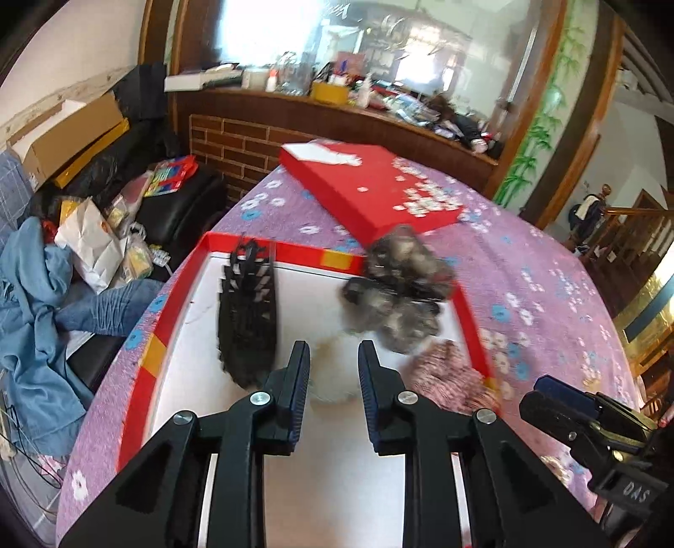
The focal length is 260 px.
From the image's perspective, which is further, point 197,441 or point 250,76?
point 250,76

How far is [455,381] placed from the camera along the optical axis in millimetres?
170

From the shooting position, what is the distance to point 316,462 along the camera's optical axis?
13.6 cm

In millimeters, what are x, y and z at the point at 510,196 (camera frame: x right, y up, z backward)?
(666, 326, -783)

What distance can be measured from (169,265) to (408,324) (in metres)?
0.71

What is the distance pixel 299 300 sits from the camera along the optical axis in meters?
0.22

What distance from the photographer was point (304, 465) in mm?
133

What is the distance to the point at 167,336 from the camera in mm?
155

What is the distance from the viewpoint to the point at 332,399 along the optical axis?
16.8cm

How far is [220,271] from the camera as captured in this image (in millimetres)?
219

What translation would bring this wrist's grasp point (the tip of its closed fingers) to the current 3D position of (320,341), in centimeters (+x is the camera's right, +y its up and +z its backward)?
(-1.1, -1.1, -6.6)

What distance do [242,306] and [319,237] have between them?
0.527ft

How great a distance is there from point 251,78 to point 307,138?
27.4cm

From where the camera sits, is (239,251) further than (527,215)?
No

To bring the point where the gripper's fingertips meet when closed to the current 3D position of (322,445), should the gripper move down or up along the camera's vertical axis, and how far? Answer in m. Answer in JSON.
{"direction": "down", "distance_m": 0.071}

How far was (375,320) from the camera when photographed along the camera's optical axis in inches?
7.14

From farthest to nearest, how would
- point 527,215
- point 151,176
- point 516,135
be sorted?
1. point 527,215
2. point 151,176
3. point 516,135

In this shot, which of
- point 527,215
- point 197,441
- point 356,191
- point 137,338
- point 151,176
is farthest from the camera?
point 527,215

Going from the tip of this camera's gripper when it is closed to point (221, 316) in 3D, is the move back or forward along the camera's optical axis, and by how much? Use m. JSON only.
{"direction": "forward", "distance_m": 0.025}

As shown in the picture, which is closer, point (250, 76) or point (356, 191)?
point (356, 191)

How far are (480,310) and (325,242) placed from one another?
20.6 centimetres

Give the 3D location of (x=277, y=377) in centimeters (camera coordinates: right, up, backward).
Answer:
(-2.1, -3.5, -9.1)

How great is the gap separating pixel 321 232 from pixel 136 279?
57.3 centimetres

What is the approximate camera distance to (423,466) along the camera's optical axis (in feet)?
0.16

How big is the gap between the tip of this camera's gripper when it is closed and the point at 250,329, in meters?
0.06

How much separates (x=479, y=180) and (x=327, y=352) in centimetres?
74.1

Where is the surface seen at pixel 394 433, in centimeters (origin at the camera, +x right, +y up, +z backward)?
(1.8, -4.6, -6.8)
